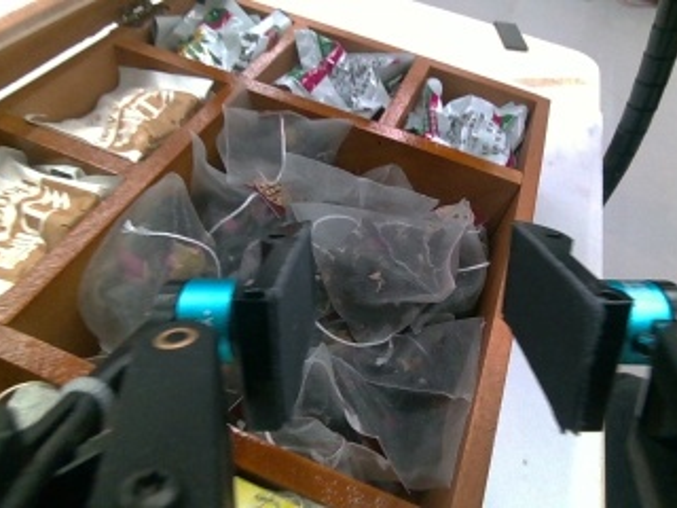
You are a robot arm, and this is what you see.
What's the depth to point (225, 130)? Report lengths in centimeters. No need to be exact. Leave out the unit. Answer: 17
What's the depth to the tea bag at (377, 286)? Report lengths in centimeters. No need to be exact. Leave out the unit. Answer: 15
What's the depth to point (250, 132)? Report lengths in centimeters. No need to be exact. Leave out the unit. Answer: 17
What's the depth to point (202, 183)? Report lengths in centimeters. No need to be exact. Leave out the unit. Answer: 16
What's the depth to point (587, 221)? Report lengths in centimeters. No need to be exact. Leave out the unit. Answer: 24
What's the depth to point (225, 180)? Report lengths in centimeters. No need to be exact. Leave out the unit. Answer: 16
